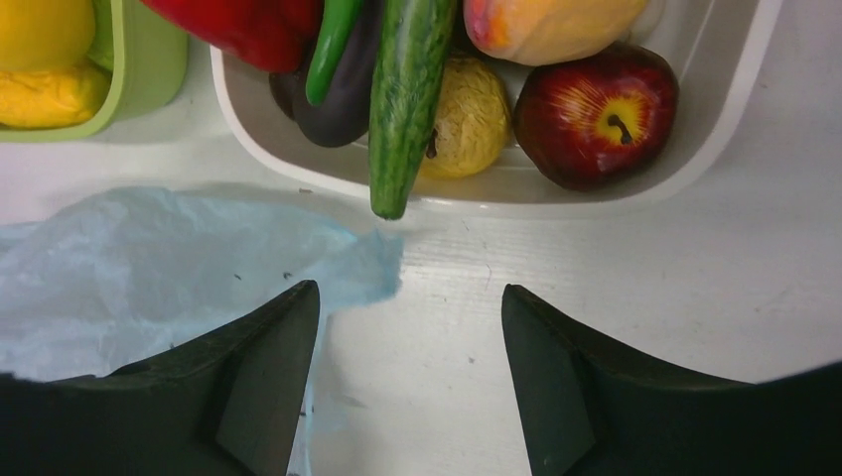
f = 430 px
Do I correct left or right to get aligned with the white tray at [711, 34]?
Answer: right
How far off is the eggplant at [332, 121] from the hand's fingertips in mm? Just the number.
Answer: 113
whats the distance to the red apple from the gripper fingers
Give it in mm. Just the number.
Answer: 121
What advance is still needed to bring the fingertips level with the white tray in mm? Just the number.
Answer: 126
